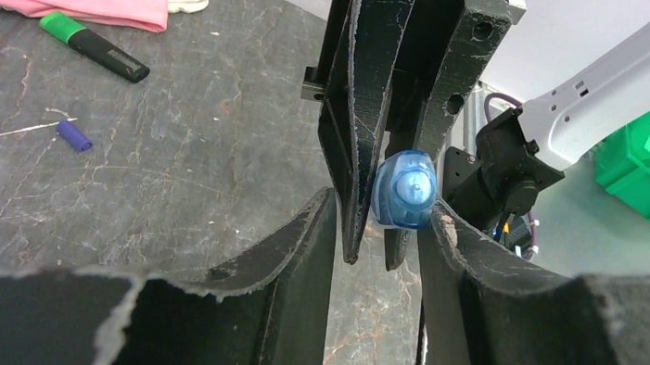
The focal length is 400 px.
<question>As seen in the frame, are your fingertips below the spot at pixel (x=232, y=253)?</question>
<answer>No.</answer>
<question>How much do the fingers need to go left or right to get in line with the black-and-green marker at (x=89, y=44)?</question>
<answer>29.2 cm left, approximately.</answer>
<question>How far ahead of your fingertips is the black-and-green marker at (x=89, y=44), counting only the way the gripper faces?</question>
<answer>Still 25.5 cm.</answer>
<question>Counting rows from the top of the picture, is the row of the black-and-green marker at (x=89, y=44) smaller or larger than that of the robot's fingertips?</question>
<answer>The row number is smaller for the black-and-green marker at (x=89, y=44).</answer>
